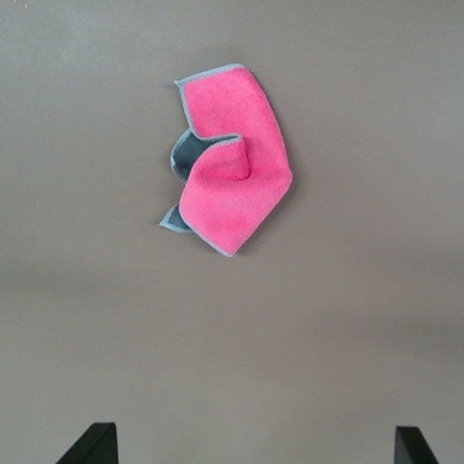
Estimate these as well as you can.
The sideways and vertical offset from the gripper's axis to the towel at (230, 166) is 6cm to the left and 13cm up.
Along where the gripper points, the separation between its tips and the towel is 39cm.
